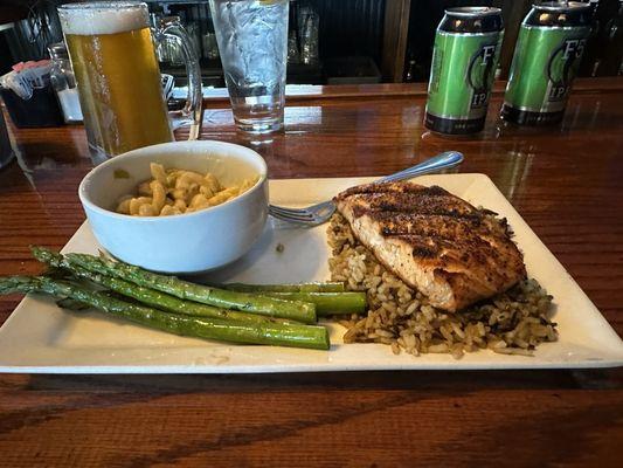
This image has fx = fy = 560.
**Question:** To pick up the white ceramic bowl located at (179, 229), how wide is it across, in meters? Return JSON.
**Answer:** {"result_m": 0.104}

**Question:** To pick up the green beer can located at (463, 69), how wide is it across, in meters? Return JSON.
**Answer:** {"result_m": 0.056}

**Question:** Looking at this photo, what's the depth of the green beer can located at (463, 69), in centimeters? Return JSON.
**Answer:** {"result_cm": 50.3}

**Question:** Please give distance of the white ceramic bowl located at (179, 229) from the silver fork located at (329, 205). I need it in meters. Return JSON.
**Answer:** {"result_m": 0.141}

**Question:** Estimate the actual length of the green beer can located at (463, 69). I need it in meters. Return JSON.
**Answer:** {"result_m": 0.117}

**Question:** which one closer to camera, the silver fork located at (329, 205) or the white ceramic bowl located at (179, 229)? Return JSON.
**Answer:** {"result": "white ceramic bowl"}

